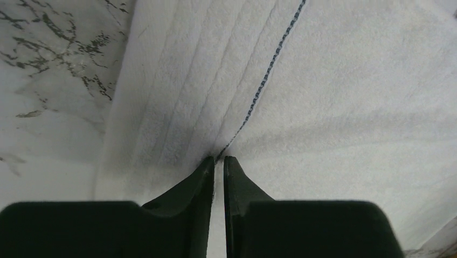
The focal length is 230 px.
[INFO] left or right the towel at [300, 86]: Right
[INFO] the towel at [300, 86] camera distance: 0.142 m
